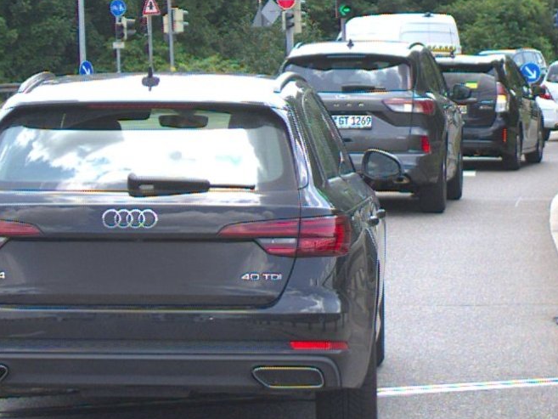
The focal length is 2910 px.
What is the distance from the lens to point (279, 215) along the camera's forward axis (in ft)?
33.8

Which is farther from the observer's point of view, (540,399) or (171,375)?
(540,399)

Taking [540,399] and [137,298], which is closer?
[137,298]

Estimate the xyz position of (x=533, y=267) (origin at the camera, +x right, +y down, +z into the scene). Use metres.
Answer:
(1.85, 0.42, 21.27)

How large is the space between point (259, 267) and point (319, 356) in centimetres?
38

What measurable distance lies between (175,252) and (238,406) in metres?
0.58

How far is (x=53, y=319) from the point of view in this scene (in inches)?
406

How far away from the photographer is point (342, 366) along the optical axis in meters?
10.4

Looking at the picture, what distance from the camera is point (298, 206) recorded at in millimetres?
10371

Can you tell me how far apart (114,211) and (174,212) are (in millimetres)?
221

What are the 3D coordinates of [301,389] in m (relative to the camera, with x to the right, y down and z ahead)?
(0.08, 0.63, 10.30)

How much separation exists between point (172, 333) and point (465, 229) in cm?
1570

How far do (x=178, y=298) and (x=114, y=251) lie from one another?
0.28 meters

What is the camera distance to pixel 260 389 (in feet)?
33.6

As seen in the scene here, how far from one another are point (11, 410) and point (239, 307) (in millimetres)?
1412

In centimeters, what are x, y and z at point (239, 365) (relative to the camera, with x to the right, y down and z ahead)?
(-14, 54, 1028)

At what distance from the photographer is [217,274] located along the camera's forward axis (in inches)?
402

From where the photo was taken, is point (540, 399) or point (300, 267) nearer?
point (300, 267)

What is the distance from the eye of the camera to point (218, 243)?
10304 mm

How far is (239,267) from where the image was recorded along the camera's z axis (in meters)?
10.4

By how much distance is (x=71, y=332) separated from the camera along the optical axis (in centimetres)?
1027
